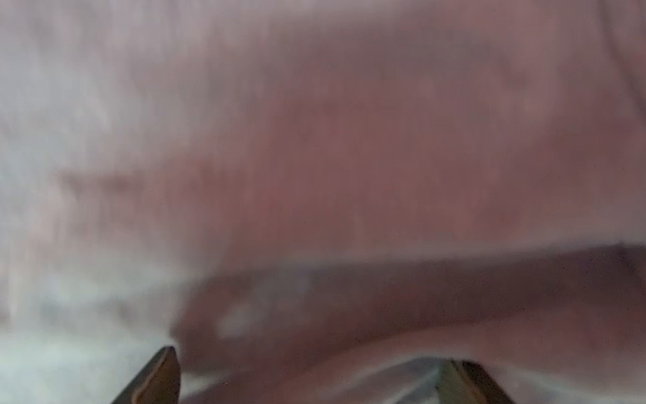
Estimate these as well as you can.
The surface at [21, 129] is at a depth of 8.6 centimetres.
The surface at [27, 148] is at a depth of 8.7 centimetres.
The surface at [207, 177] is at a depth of 8.9 centimetres.
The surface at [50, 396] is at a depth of 10.8 centimetres.
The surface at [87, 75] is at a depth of 8.3 centimetres.
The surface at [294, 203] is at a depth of 9.0 centimetres.
